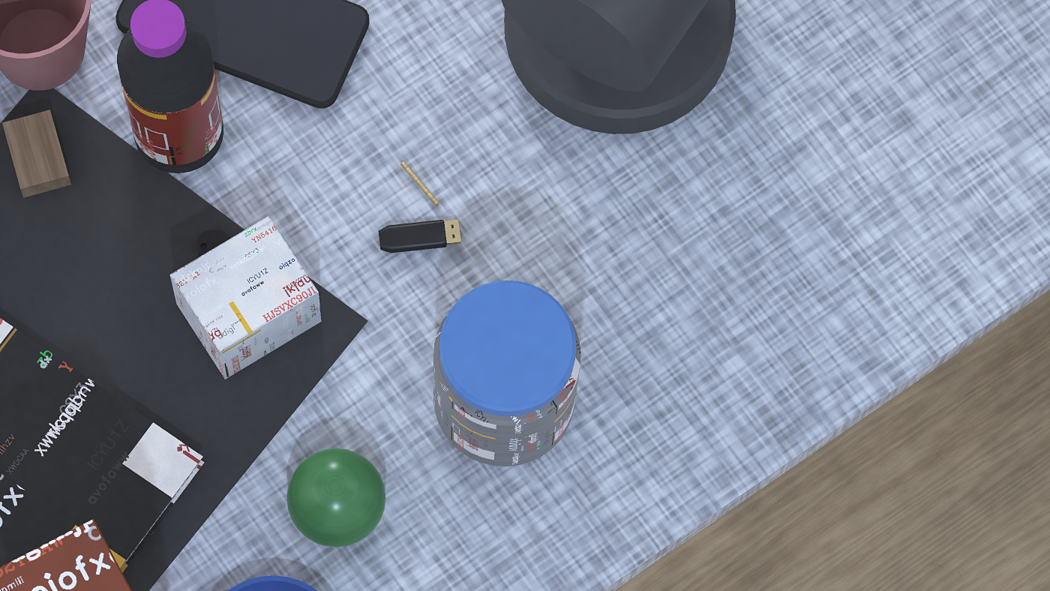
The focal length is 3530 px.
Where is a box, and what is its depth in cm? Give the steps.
Location: (247, 297)
Opposite edges: (193, 329), (300, 265)
Size in the image = √((300 - 193)² + (329 - 265)²) = 125 px
Physical size ≈ 7.4 cm
Distance = focal length · physical size / size in the image = 3530 · 7.4 / 125 = 209.0 cm
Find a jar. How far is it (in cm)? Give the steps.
Location: (505, 373)
Opposite edges: (433, 373), (578, 373)
Size in the image = 578 - 433 = 145 px
Physical size ≈ 8.1 cm
Distance = focal length · physical size / size in the image = 3530 · 8.1 / 145 = 197.2 cm
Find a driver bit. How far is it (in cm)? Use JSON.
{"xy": [419, 183], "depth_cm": 210.9}
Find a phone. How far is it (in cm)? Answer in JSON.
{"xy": [277, 41], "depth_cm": 212.9}
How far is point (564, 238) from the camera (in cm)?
210.4
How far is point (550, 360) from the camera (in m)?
1.96
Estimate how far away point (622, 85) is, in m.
2.05
